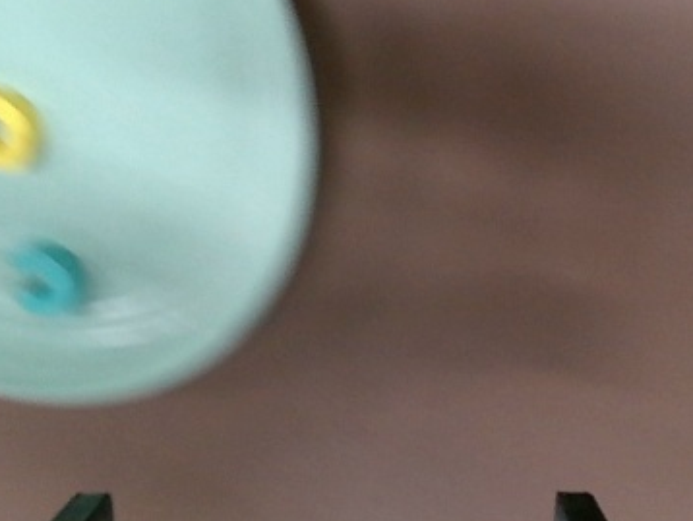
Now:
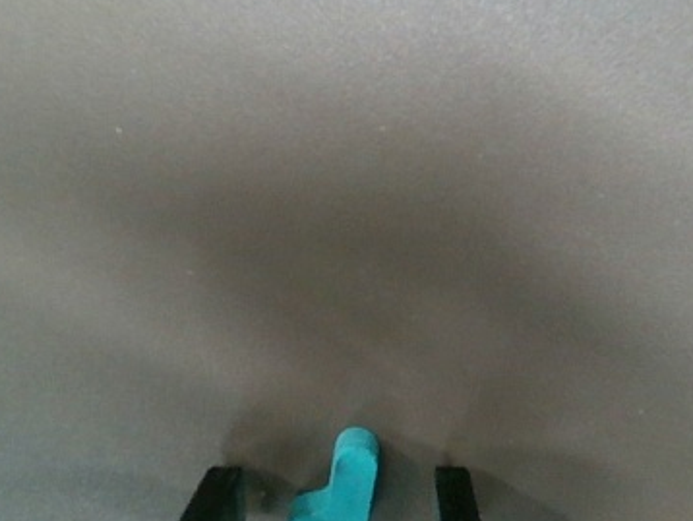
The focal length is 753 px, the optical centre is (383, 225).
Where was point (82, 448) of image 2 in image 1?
out of view
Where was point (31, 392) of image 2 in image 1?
out of view
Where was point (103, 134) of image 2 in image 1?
out of view
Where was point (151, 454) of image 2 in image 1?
out of view
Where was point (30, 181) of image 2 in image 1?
out of view
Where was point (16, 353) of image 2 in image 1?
out of view
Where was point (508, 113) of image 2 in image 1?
out of view
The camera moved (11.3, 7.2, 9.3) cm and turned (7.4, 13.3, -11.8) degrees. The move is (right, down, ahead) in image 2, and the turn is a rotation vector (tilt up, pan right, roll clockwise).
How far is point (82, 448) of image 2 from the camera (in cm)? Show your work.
Same point in image 1: out of view, so can't triangulate
Depth by eye ≈ 15.7 cm
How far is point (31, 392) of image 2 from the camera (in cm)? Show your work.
Same point in image 1: out of view, so can't triangulate
Depth by eye ≈ 15.3 cm
